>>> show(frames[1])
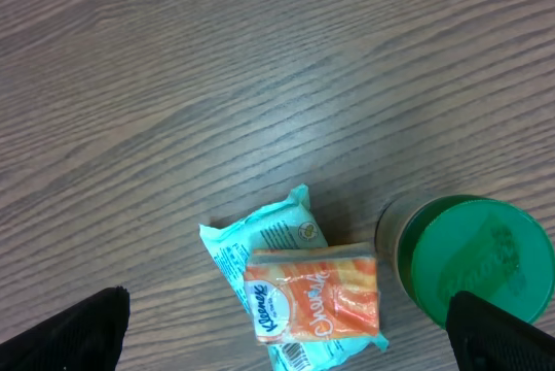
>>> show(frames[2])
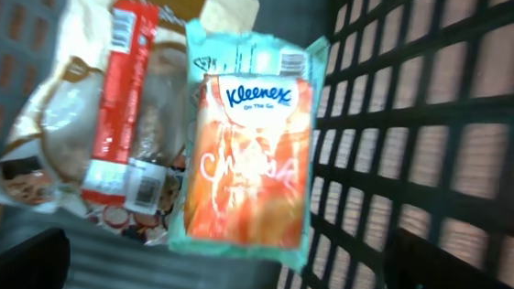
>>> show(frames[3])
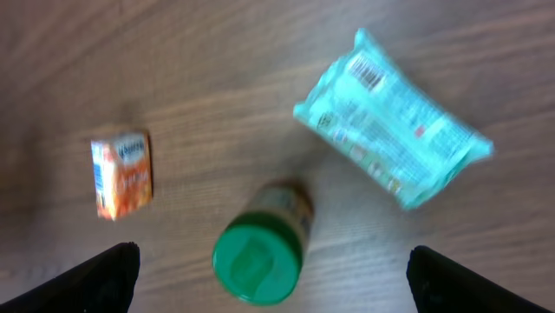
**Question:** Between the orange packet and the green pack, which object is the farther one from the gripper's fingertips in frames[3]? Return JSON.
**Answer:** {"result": "orange packet"}

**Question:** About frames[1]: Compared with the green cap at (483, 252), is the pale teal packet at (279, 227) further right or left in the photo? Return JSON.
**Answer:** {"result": "left"}

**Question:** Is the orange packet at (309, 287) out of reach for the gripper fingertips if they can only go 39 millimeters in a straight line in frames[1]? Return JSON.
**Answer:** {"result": true}

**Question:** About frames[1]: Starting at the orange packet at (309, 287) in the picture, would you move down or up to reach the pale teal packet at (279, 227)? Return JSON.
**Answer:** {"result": "up"}

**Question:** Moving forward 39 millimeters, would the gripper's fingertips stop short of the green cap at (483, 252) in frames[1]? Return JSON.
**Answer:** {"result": true}

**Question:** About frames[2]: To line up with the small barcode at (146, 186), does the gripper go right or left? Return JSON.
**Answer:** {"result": "left"}

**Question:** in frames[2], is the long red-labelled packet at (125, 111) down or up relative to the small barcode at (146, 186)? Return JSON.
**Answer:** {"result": "up"}

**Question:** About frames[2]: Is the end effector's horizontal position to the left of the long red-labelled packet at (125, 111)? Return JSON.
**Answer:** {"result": false}

